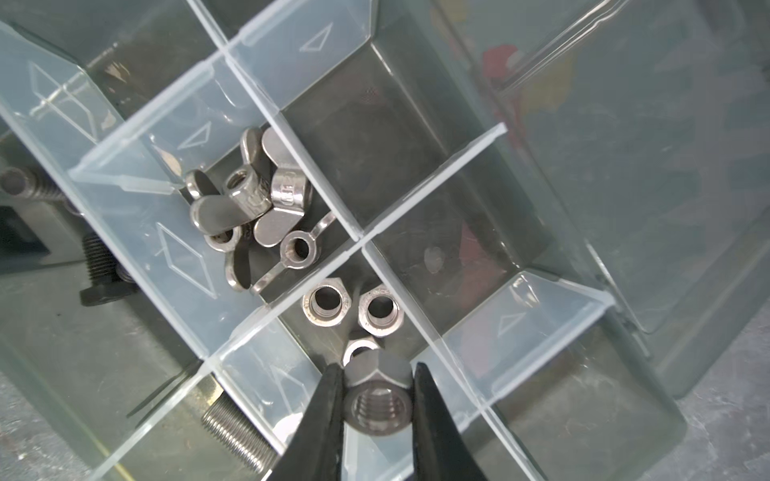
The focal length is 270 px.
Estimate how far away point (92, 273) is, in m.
0.129
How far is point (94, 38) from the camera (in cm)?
13.3
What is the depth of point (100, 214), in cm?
8.8
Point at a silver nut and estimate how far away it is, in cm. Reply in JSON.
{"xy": [327, 301], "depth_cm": 14.4}
